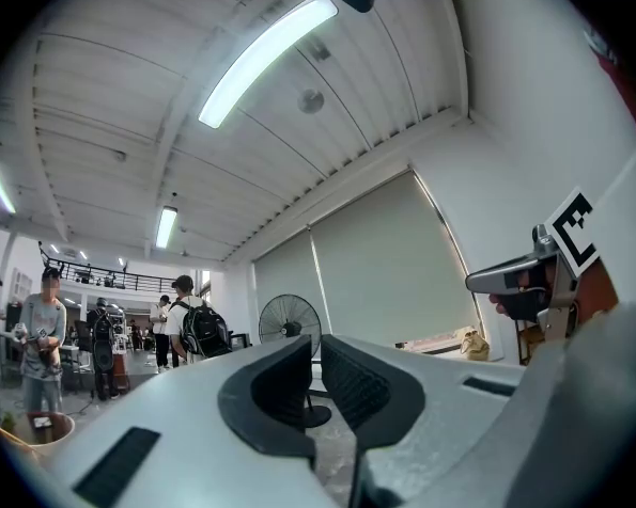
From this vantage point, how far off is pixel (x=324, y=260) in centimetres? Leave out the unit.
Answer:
240
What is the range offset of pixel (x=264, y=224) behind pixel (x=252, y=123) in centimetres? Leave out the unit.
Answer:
168
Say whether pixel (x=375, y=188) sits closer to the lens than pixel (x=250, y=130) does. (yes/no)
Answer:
No
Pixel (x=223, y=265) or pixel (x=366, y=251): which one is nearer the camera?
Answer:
pixel (x=366, y=251)
